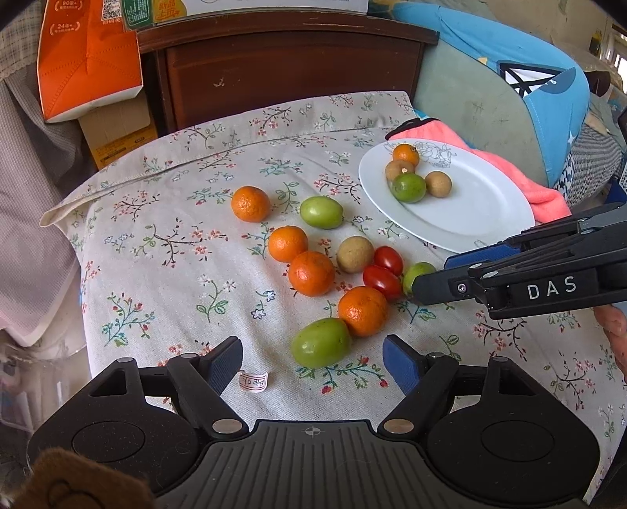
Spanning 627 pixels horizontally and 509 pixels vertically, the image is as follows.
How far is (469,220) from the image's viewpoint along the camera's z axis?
261 mm

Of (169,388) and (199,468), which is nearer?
(199,468)

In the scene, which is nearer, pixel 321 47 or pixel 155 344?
pixel 155 344

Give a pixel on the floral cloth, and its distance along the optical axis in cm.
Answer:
[176, 274], 21.0 cm

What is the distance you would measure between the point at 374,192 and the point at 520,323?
0.580 ft

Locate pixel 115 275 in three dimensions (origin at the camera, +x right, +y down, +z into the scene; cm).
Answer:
(-16.8, 0.4, 20.5)

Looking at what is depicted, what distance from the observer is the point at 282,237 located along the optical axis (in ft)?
0.681

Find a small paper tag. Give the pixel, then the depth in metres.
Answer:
(254, 381), 0.163 metres

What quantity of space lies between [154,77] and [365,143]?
1.051 feet

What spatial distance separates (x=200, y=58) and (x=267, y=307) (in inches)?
12.41

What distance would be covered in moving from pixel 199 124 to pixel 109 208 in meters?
0.154

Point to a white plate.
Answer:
(470, 219)

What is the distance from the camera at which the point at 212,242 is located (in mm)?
234

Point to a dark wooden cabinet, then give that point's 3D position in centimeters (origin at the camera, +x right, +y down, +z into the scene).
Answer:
(290, 71), at (-3.4, -28.1, 34.1)

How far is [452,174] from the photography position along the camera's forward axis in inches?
12.23

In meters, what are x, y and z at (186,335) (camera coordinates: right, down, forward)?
(-0.086, 0.044, 0.180)

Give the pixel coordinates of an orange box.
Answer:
(88, 59)

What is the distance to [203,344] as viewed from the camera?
17.7 cm

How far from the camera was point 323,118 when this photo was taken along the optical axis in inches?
14.88

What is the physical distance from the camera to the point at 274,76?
1.109 feet

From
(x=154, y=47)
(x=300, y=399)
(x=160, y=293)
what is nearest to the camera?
(x=300, y=399)

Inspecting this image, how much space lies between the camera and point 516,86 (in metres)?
0.302
